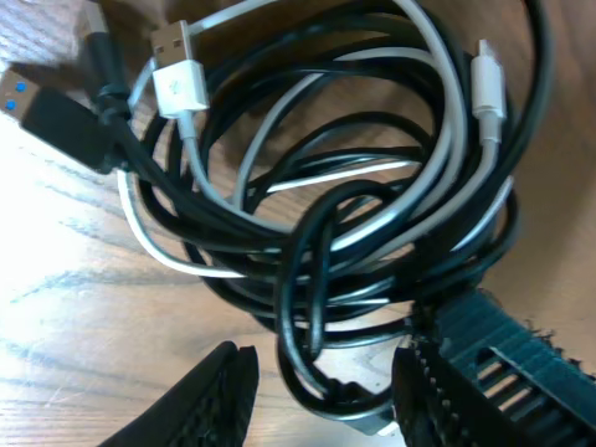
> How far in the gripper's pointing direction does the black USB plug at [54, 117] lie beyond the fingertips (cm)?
3.9
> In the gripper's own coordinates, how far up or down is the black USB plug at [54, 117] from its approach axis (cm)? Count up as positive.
5.1
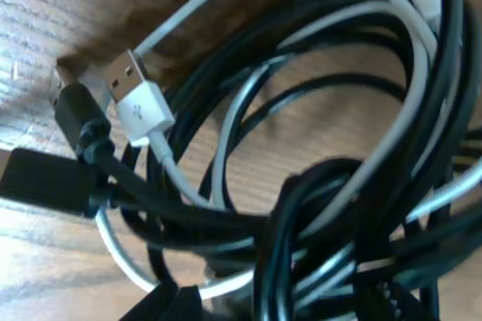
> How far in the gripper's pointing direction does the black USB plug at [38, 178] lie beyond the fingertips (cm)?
3.2
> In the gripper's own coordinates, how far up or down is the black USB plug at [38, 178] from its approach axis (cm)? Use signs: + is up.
1.3
